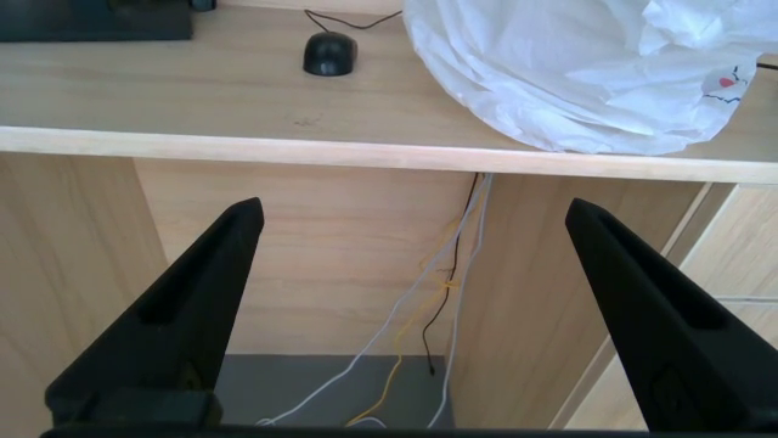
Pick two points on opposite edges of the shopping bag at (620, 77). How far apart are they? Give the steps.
True span ≈ 21.5 cm
Opposite edges: (435, 77), (753, 77)
Span in the image = 753 - 435 = 318 px
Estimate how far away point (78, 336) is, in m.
0.629
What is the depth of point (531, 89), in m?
0.260
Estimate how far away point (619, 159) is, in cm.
27.6
